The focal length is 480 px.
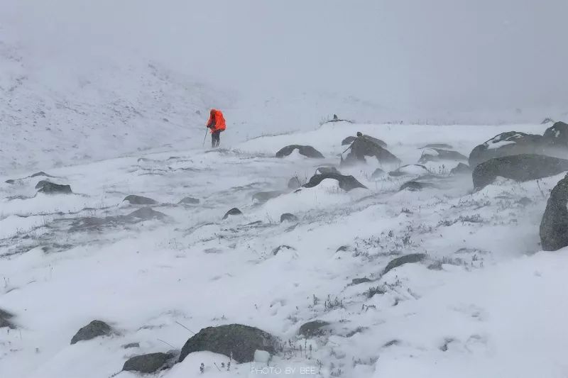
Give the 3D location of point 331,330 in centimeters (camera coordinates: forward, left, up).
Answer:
(527, -52, -155)

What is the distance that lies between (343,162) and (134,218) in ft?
26.7

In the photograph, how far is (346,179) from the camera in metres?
13.4

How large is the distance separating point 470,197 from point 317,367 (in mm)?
6362

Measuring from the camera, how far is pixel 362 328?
5.14 m

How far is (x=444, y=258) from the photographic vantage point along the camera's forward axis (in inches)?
252

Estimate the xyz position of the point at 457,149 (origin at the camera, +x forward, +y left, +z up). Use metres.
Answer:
(19.12, -6.89, 1.55)

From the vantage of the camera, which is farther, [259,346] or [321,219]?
[321,219]

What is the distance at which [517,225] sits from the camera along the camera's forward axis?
7.22 metres

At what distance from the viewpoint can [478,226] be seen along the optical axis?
747 cm

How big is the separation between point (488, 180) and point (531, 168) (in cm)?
93

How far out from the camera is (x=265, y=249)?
8805 millimetres

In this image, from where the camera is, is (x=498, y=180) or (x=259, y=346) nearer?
(x=259, y=346)

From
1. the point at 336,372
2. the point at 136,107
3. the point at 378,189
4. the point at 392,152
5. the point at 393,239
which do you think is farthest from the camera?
the point at 136,107

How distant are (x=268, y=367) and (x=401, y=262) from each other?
8.56 ft

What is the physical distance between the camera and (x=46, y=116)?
97.6 feet

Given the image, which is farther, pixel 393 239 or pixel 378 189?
pixel 378 189

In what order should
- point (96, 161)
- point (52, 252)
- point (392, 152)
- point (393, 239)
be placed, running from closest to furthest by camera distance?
point (393, 239) < point (52, 252) < point (392, 152) < point (96, 161)

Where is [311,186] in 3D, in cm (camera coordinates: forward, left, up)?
(1303, -74, 6)

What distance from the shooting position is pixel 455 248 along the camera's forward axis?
6891mm

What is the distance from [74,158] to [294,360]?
25.0 meters

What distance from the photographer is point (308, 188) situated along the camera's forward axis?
510 inches

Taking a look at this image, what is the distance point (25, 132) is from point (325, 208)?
73.5ft
